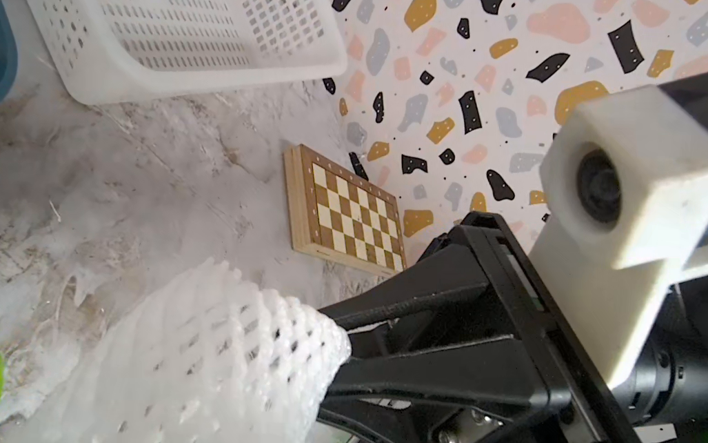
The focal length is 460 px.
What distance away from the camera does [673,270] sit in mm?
133

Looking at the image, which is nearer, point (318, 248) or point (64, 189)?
point (64, 189)

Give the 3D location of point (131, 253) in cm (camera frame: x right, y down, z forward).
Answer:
(-18.2, 2.5, 35.3)

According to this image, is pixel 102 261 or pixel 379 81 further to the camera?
pixel 379 81

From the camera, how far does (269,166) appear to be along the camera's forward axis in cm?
54.6

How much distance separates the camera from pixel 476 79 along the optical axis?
709 mm

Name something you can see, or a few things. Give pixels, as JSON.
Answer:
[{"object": "stretched foam net", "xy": [214, 371]}]

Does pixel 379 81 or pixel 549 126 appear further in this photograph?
pixel 379 81

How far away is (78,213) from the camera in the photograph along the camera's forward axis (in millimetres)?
323

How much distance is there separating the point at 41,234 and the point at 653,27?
27.13 inches

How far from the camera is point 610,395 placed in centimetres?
15.9

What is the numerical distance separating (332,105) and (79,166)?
0.451 meters

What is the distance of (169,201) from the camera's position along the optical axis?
40.3 cm

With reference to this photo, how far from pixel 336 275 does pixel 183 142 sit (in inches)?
10.09

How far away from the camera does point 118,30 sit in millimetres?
402

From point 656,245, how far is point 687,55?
0.612 m

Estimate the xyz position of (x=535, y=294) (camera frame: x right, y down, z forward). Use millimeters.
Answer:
(64, 26, 181)

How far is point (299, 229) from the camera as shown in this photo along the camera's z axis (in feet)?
1.765
